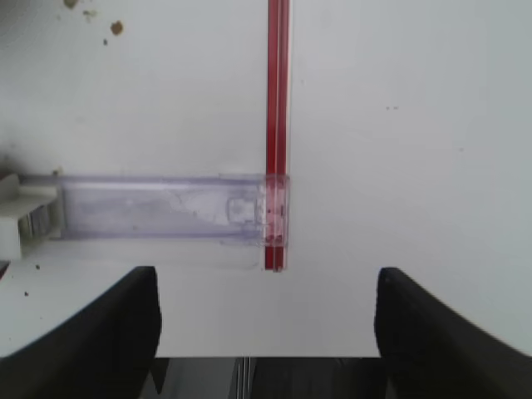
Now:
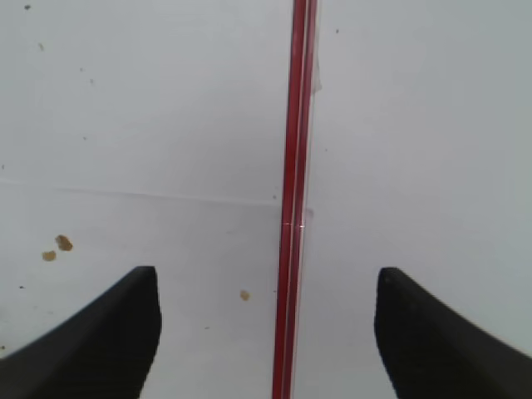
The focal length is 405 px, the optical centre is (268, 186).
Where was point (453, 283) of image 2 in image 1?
out of view
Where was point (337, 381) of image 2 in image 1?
out of view
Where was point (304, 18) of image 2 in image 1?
out of view
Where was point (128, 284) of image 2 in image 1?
on the gripper
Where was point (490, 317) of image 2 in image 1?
out of view
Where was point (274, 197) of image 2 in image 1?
out of view
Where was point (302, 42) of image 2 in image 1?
out of view
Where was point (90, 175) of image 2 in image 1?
out of view
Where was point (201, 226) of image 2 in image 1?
out of view
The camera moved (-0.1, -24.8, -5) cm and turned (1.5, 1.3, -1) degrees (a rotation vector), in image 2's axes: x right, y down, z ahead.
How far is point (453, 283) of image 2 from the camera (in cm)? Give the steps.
Same point in image 1: out of view, so can't triangulate
Depth by eye ≈ 21.9 cm
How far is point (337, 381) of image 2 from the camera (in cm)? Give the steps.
Same point in image 1: out of view, so can't triangulate
Depth by eye ≈ 23.1 cm
